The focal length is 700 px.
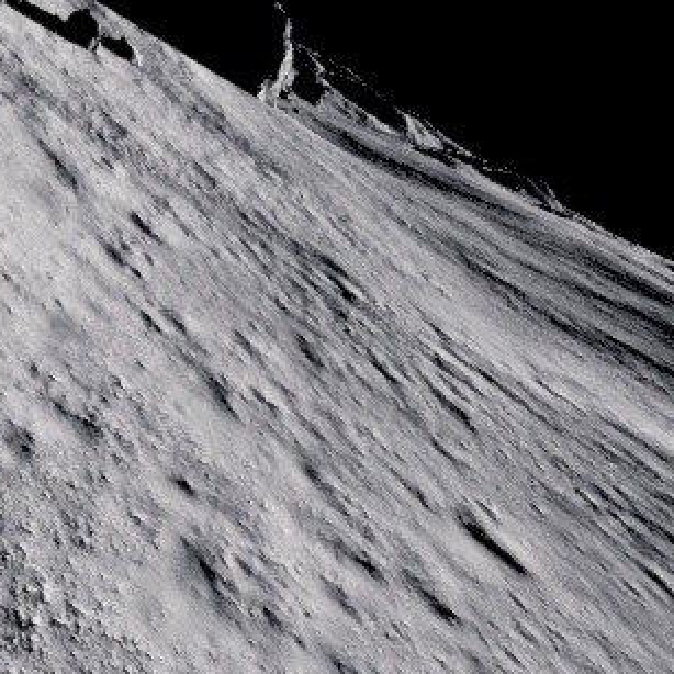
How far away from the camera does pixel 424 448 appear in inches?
568

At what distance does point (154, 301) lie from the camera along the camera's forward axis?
1250cm

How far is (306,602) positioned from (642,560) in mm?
11021

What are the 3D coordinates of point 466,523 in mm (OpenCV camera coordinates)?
(2240, 3342, 12408)

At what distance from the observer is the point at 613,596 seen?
13.4 meters

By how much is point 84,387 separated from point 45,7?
26966 millimetres

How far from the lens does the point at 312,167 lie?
4221 centimetres

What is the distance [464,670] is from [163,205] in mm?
13655

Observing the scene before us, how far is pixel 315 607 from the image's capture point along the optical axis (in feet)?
25.6

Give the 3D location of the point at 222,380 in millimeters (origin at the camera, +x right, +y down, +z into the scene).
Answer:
(-1920, 759, 11461)

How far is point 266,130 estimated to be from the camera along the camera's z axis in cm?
4355

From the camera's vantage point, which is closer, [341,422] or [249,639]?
[249,639]

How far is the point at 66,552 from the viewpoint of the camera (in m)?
6.11

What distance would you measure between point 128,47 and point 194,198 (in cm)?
1608

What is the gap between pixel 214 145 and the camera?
101 feet

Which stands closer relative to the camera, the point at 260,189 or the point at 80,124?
the point at 80,124

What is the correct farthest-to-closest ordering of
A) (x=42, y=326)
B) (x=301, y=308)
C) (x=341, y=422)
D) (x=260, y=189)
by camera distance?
1. (x=260, y=189)
2. (x=301, y=308)
3. (x=341, y=422)
4. (x=42, y=326)

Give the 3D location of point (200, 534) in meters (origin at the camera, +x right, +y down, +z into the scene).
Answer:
(-1.56, 2.25, 7.61)

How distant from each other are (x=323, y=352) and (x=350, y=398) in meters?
1.90

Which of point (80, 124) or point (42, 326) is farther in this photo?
point (80, 124)

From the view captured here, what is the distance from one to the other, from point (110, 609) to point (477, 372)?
18.5 meters

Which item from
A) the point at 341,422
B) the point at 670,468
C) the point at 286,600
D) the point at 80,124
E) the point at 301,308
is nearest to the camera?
the point at 286,600

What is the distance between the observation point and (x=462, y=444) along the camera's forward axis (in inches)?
632
